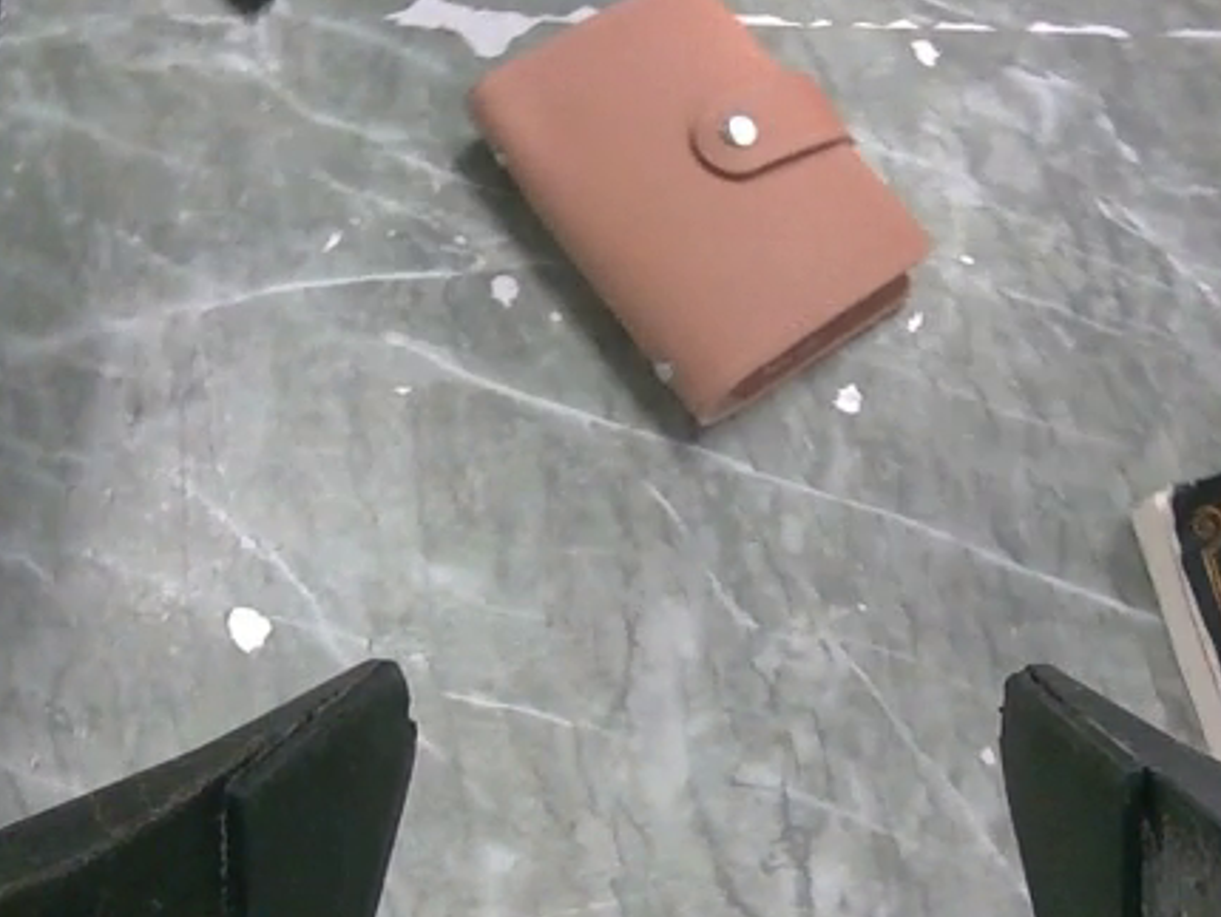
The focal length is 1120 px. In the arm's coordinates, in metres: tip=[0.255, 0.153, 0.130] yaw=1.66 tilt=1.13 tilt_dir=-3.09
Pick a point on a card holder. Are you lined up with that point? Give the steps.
Card holder: at (697, 174)
Where the gripper would land if it went straight down: (680, 746)
Gap right in the image ~ 0.000 m
Gap up in the image ~ 0.142 m
Image right, in the arm's axes = (cos(yaw), sin(yaw)) = (cos(1.66), sin(1.66)) = (-0.089, 0.996)
Image up, in the arm's axes = (-sin(yaw), cos(yaw)) = (-0.996, -0.089)
Move = gap right * image right + gap up * image up = 0.000 * (-0.089, 0.996) + 0.142 * (-0.996, -0.089) = (-0.141, -0.013) m
New position = tip + move = (0.255, 0.153) + (-0.141, -0.013) = (0.114, 0.140) m
Distance to move = sqrt((-0.141)**2 + (-0.013)**2) = 0.142 m
Lined up (within 0.02 m)? 0.142 >= 0.02, so no
